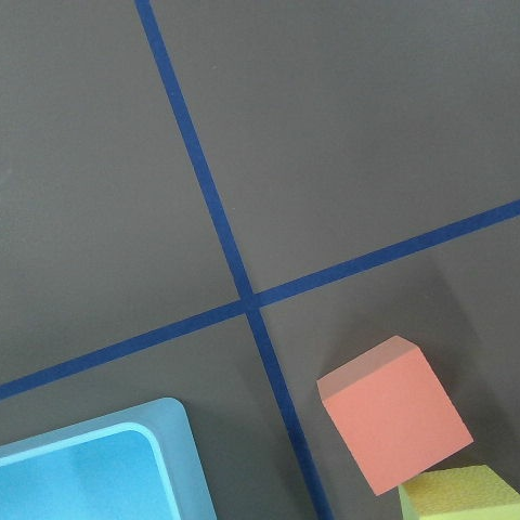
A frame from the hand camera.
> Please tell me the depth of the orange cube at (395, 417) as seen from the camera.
The depth is 28.8 cm.
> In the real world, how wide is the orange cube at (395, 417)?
It's about 6.3 cm across.
